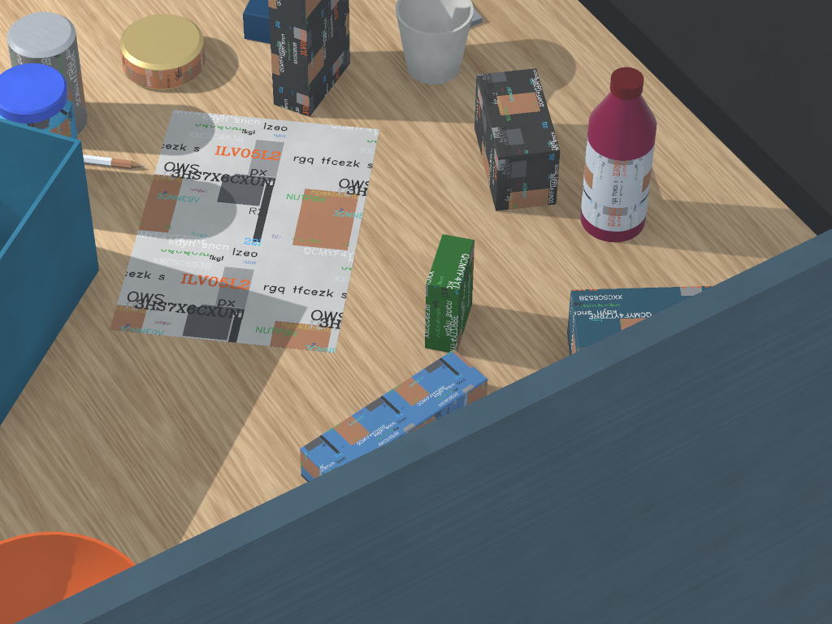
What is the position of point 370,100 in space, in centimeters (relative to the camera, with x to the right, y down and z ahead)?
(-4.6, -21.4, 232.5)

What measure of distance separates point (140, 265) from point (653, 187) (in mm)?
504

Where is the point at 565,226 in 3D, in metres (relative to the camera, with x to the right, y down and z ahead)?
(0.143, -0.082, 2.210)

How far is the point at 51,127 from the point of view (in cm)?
212.6

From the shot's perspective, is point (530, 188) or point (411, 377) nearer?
point (411, 377)

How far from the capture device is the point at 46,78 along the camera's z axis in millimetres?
2138

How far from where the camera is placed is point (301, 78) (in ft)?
7.45

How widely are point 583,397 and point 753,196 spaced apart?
2.891 ft

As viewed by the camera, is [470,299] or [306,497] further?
[470,299]

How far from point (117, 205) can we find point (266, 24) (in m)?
0.27

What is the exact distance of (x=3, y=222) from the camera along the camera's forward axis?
2.16 meters

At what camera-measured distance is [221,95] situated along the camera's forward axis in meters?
2.33

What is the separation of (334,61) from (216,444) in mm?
479

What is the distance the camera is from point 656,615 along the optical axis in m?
1.66

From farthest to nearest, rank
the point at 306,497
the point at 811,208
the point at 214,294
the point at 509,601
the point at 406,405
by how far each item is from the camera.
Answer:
the point at 811,208 → the point at 214,294 → the point at 406,405 → the point at 509,601 → the point at 306,497

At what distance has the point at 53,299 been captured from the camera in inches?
81.83

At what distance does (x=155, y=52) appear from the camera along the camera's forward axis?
231.8 centimetres
